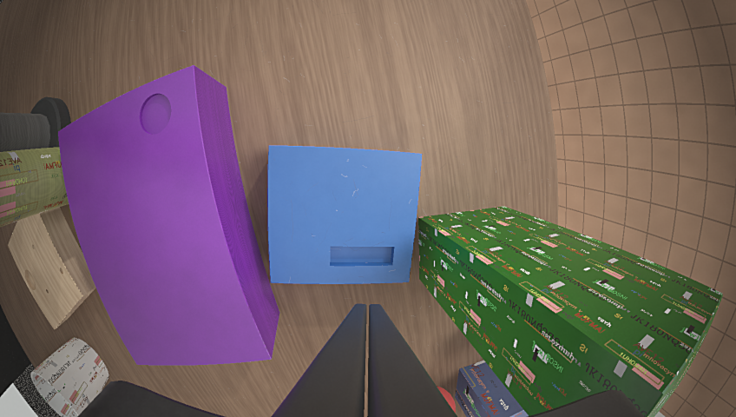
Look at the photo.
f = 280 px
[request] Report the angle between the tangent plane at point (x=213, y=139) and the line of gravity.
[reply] 0 degrees.
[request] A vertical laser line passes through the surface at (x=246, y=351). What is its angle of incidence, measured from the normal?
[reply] 0 degrees.
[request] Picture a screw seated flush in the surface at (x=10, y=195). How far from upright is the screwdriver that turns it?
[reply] 90 degrees.
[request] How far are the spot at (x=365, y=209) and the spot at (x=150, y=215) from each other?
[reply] 15.1cm.
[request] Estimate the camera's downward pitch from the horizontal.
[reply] 74 degrees.
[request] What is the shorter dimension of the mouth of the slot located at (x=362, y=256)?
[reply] 1.6cm.
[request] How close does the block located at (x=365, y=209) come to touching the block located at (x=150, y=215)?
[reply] 1.1cm.
